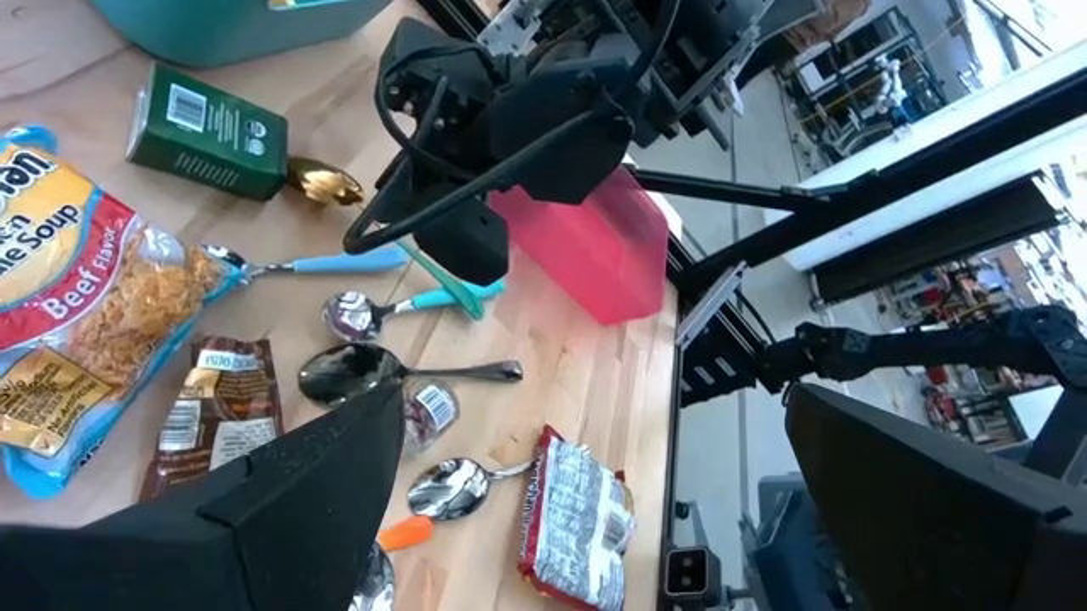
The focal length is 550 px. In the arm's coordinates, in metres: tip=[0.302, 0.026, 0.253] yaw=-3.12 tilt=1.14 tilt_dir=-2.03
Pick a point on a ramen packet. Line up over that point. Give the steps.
Ramen packet: pixel (107, 287)
Going straight down, the gripper lands at: (182, 564)
Error right in the picture ≈ -0.080 m
Error up in the picture ≈ 0.106 m
Picture right, in the arm's axes = (cos(yaw), sin(yaw)) = (cos(-3.12), sin(-3.12)) = (-1.000, -0.022)
Picture up, in the arm's axes = (-sin(yaw), cos(yaw)) = (0.022, -1.000)
Move = error right × picture right + error up × picture up = -0.080 × (-1.000, -0.022) + 0.106 × (0.022, -1.000) = (0.082, -0.104) m
Goal = tip + move = (0.302, 0.026) + (0.082, -0.104) = (0.384, -0.078) m
Distance to move = √(0.082² + (-0.104)²) = 0.132 m
Already lined up (within 0.02 m)? 0.132 ≥ 0.02, so no
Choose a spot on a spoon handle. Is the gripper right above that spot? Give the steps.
Spoon handle: pixel (500, 372)
Going straight down, the gripper lands at: (182, 564)
Error right in the picture ≈ 0.191 m
Error up in the picture ≈ 0.175 m
Picture right, in the arm's axes = (cos(yaw), sin(yaw)) = (cos(-3.12), sin(-3.12)) = (-1.000, -0.022)
Picture up, in the arm's axes = (-sin(yaw), cos(yaw)) = (0.022, -1.000)
Move = error right × picture right + error up × picture up = 0.191 × (-1.000, -0.022) + 0.175 × (0.022, -1.000) = (-0.187, -0.179) m
Goal = tip + move = (0.302, 0.026) + (-0.187, -0.179) = (0.115, -0.153) m
Distance to move = √((-0.187)² + (-0.179)²) = 0.259 m
Lined up (within 0.02 m)? 0.259 ≥ 0.02, so no
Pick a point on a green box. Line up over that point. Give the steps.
Green box: pixel (206, 136)
Going straight down, the gripper lands at: (182, 564)
Error right in the picture ≈ -0.074 m (as if seen from straight overhead; perspective puts the point's pixel right of the landing spot)
Error up in the picture ≈ 0.228 m
Picture right, in the arm's axes = (cos(yaw), sin(yaw)) = (cos(-3.12), sin(-3.12)) = (-1.000, -0.022)
Picture up, in the arm's axes = (-sin(yaw), cos(yaw)) = (0.022, -1.000)
Move = error right × picture right + error up × picture up = -0.074 × (-1.000, -0.022) + 0.228 × (0.022, -1.000) = (0.079, -0.226) m
Goal = tip + move = (0.302, 0.026) + (0.079, -0.226) = (0.381, -0.200) m
Distance to move = √(0.079² + (-0.226)²) = 0.239 m
Already lined up (within 0.02 m)? 0.239 ≥ 0.02, so no
